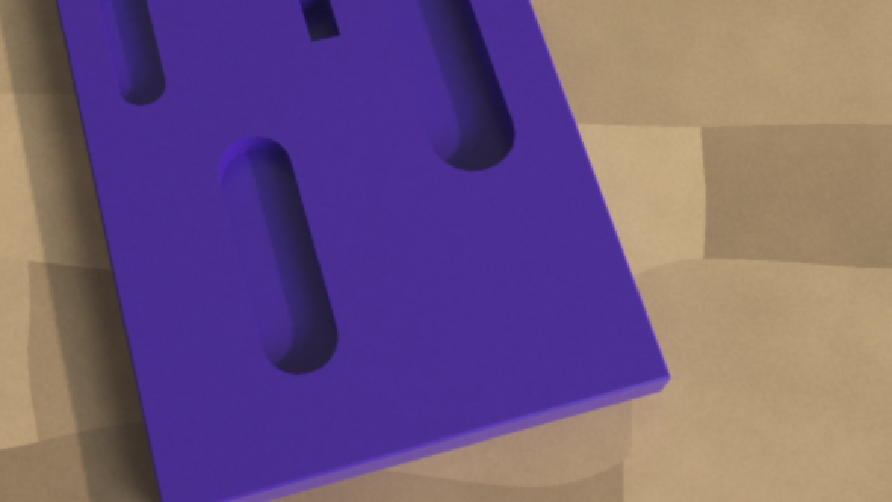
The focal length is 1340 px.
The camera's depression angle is 69 deg.
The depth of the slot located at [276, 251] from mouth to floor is 0.6 cm.
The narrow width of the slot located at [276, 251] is 1.4 cm.
